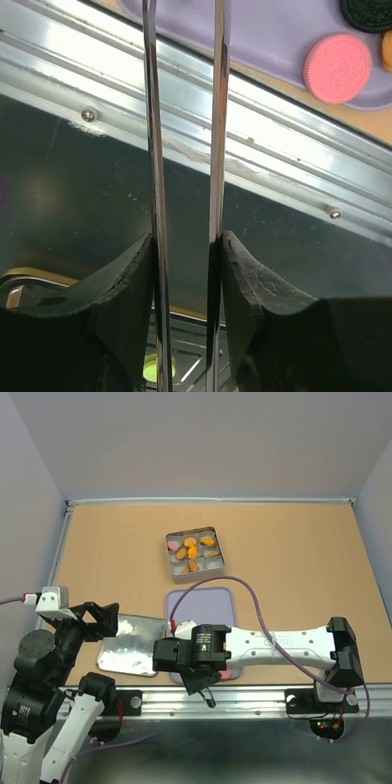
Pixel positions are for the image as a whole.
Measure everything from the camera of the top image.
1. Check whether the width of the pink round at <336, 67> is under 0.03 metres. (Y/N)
N.
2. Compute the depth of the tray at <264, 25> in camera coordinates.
The estimated depth of the tray at <264, 25> from the camera is 0.208 metres.
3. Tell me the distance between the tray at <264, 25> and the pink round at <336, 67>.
From the tray at <264, 25> to the pink round at <336, 67> it is 0.055 metres.
